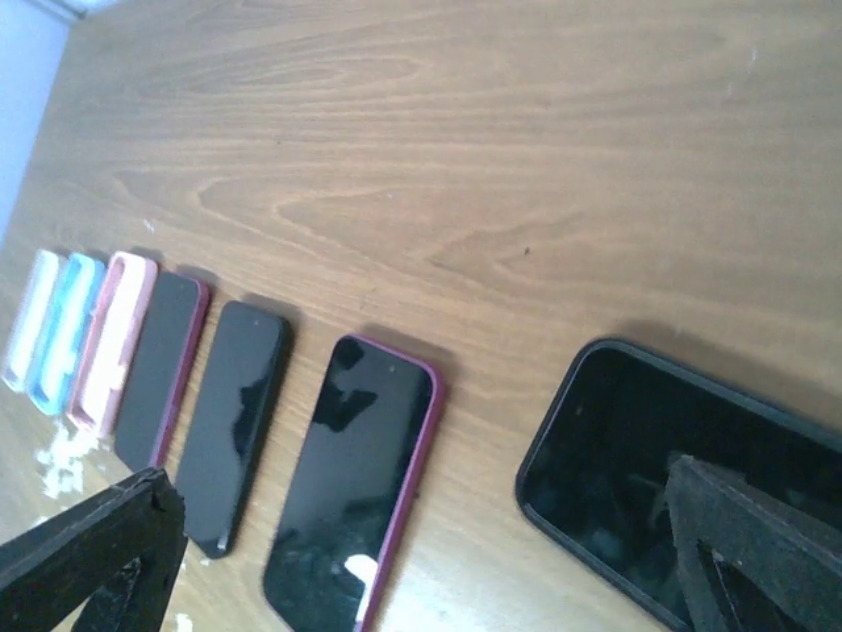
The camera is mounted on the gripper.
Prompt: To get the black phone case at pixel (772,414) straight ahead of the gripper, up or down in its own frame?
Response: Down.

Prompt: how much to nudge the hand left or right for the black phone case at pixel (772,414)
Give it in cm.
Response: Right 10.3 centimeters.

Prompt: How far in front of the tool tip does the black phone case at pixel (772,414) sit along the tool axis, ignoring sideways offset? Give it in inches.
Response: ~2.0 inches.

